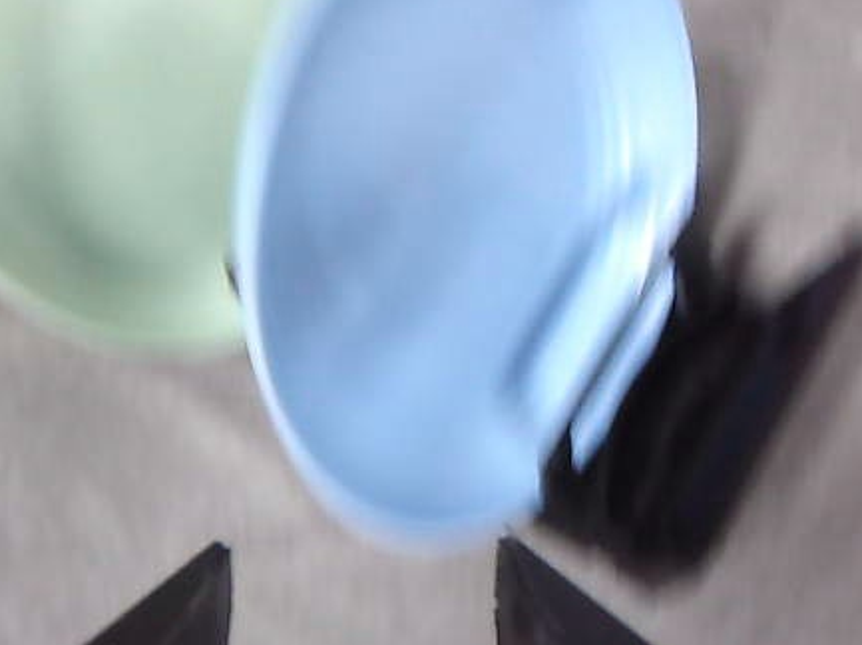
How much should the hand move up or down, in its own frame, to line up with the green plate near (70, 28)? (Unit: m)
Up 0.065 m.
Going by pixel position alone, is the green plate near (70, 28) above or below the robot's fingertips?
Above.
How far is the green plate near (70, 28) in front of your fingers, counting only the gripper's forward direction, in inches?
9.0 in.
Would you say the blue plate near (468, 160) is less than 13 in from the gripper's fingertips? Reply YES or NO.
YES.
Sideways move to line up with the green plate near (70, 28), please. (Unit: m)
Left 0.100 m.
